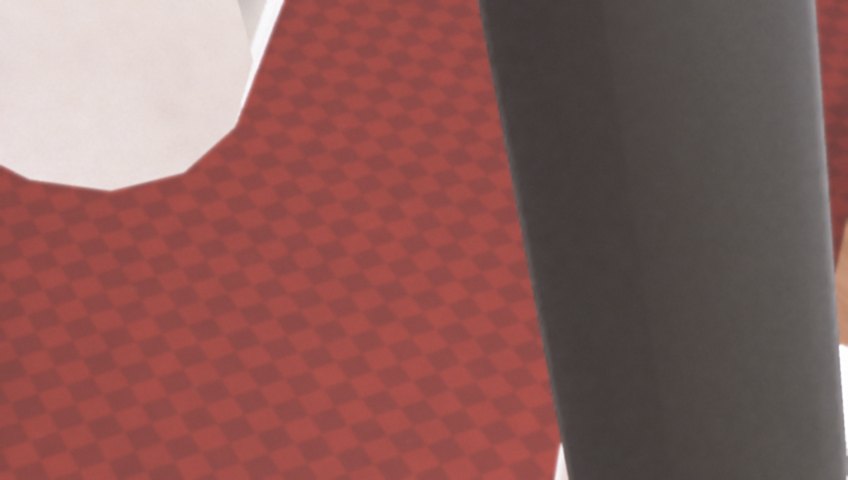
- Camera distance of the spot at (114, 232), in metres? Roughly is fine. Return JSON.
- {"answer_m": 2.3}
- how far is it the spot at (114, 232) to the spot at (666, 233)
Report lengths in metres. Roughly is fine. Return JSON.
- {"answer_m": 1.9}
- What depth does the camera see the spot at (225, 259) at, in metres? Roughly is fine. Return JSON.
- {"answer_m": 2.3}
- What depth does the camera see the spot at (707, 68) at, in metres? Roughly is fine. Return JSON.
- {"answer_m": 0.4}
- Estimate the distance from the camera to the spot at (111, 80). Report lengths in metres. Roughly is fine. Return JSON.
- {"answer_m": 0.4}
